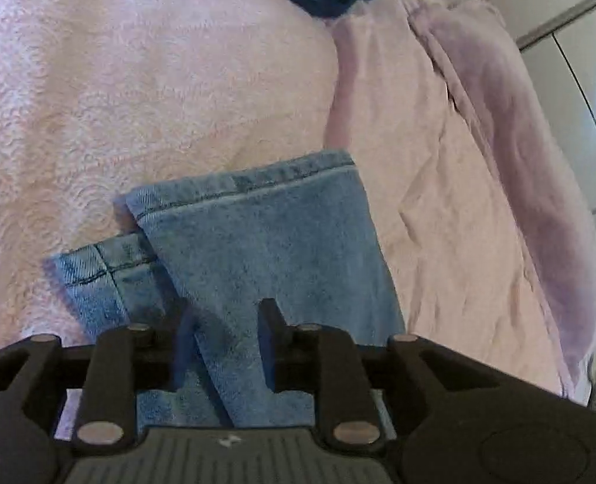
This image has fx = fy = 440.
For pixel (x=230, y=398) versus pixel (x=203, y=38), the deeper object is pixel (x=203, y=38).
As far as I can tell, pixel (x=448, y=435) is 0.063 metres from the camera.
Pixel (x=513, y=31) is at a depth of 1.786 metres.
For pixel (x=403, y=89) versus pixel (x=188, y=278), the deeper object is pixel (x=403, y=89).
Straight-line distance, pixel (x=448, y=435) to pixel (x=513, y=31): 2.275 metres.
Pixel (x=518, y=43) appears at a camera distance of 1.798 metres.
